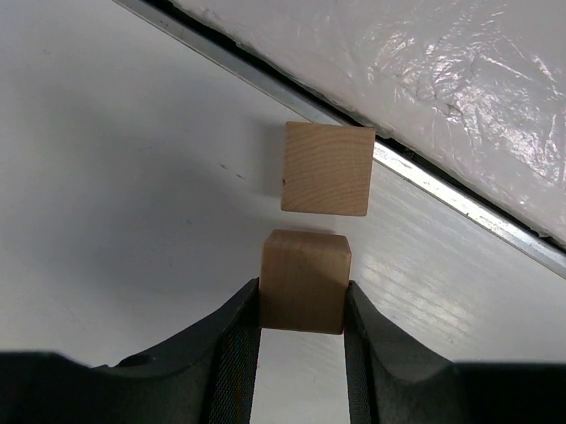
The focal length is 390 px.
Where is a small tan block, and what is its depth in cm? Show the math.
Location: (305, 264)
Opposite edges: (260, 277), (347, 285)
Apparent span = sqrt((347 - 260)**2 + (285 - 277)**2) = 87 px
Actual span ~ 3.0 cm
Distance = focal length * actual span / apparent span = 390 * 3.0 / 87 = 13.4 cm
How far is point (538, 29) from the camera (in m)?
0.14
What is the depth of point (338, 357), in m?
0.18
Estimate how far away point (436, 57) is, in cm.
14.2
